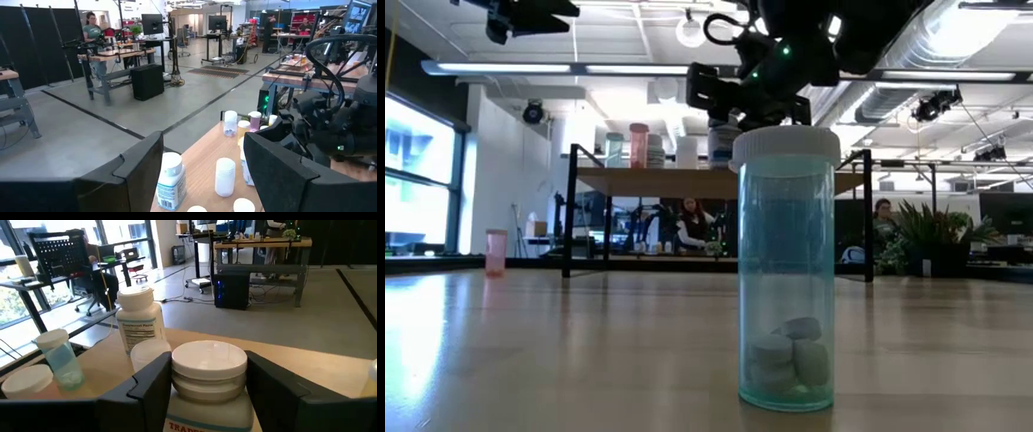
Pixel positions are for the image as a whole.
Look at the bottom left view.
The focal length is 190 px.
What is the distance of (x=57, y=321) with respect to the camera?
2762mm

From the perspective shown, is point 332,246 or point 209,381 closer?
point 209,381

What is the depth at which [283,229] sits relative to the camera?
8.721 ft

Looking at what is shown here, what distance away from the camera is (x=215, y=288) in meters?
2.71

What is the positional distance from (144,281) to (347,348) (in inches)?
147.15

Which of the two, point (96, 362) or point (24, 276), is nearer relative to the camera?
point (96, 362)

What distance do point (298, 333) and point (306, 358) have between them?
2.10 m

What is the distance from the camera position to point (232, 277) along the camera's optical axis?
2.54m

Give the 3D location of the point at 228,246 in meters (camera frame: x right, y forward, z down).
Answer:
(0.519, 2.696, -1.133)

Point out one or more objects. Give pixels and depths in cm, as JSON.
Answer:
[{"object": "wide white-capped bottle", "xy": [207, 379], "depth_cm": 8.4}]

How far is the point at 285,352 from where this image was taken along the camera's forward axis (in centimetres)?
22.6

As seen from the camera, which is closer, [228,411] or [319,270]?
[228,411]

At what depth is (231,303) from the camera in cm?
271.1

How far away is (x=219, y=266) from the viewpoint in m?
2.82

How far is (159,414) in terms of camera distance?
76 mm

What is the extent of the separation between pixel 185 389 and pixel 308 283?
3969 mm

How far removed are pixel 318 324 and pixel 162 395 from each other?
253.7 cm

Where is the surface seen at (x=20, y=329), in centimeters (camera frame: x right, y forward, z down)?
(-241.4, 264.4, 4.6)
